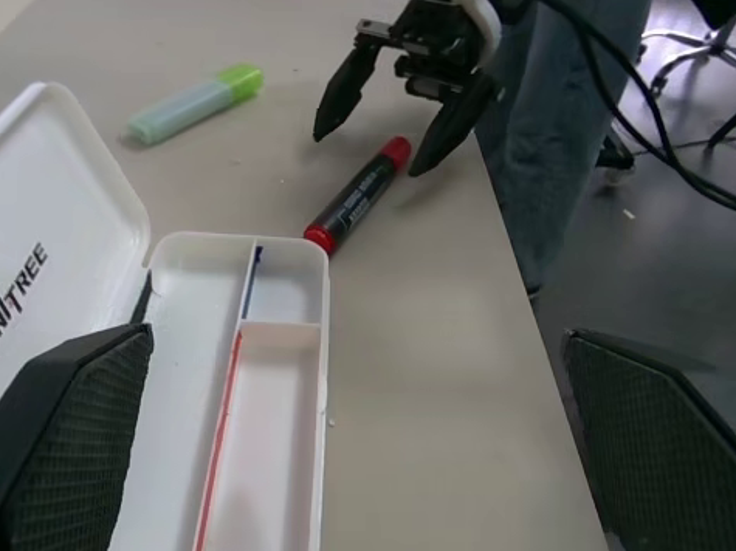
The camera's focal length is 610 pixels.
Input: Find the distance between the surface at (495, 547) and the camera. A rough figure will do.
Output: Around 8 in
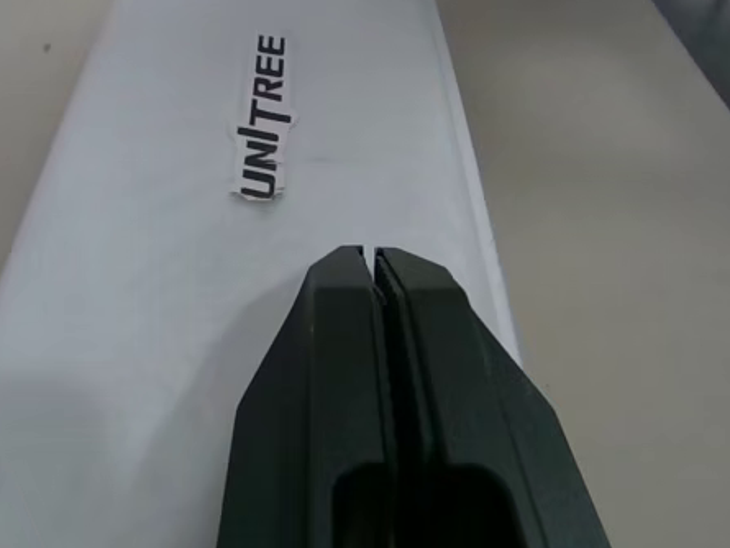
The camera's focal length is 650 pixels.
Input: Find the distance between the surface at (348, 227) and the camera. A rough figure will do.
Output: Around 4 in
